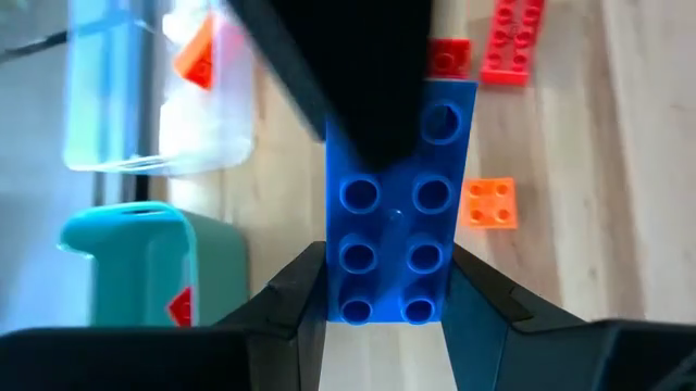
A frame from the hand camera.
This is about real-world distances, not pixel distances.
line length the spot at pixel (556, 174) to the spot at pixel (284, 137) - 8.4 inches.
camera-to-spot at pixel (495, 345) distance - 2.6 inches.
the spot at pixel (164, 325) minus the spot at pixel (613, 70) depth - 4.3 inches.
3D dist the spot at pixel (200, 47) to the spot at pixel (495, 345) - 13.2 inches.
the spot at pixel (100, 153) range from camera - 12.1 inches.
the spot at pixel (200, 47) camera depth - 12.2 inches.
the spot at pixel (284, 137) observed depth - 12.2 inches.
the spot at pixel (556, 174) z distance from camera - 9.2 inches.
